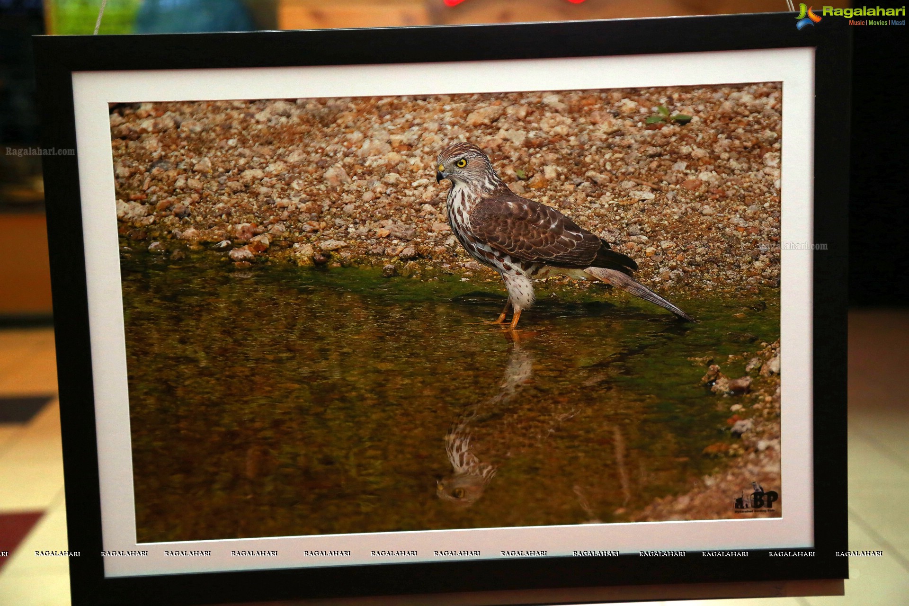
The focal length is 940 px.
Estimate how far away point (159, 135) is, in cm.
69.4
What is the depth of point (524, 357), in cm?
70.8
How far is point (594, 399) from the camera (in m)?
0.71
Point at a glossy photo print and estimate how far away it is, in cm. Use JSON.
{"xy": [450, 309], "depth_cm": 71.5}
